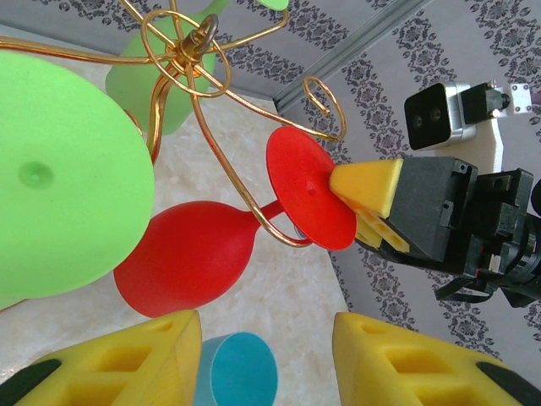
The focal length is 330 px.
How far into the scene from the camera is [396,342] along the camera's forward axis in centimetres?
7.2

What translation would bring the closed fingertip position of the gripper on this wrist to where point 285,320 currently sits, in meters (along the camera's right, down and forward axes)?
(0.036, 0.176, 0.512)

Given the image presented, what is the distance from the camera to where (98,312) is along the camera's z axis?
1.309 feet

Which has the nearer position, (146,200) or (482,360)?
(482,360)

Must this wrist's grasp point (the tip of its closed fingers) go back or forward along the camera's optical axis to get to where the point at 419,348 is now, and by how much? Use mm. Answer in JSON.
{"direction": "back", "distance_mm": 24}

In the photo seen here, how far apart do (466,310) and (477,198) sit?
0.576 m

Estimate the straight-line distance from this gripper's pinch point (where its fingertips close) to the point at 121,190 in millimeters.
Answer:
68

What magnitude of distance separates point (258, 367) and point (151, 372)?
0.319m

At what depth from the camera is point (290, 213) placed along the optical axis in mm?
156

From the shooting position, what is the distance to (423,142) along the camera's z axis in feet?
0.792

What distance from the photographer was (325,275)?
2.437 feet

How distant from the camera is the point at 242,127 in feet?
2.392

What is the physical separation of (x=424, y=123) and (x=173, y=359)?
0.235 m

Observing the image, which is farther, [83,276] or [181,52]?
[181,52]

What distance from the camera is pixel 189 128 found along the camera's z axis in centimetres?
61.7

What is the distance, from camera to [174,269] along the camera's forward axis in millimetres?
214

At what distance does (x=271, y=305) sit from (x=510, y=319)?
44.2 cm

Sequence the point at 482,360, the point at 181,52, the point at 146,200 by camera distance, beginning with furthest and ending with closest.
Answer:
the point at 181,52 > the point at 146,200 > the point at 482,360

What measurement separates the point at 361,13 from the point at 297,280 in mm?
568

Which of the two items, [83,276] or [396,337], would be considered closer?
[396,337]

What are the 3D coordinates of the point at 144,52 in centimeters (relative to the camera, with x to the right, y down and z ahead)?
(-10.0, -12.6, 27.2)

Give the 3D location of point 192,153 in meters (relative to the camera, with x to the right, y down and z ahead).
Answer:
(-0.131, -0.094, 0.600)

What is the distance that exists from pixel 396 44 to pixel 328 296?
0.563m

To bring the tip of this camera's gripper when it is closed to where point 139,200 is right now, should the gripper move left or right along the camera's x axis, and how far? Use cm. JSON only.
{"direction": "left", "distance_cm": 4.6}

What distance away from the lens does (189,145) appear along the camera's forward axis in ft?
1.975

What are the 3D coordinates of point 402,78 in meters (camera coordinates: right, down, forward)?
(0.295, -0.273, 0.707)

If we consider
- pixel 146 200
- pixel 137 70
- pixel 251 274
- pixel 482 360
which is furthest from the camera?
pixel 251 274
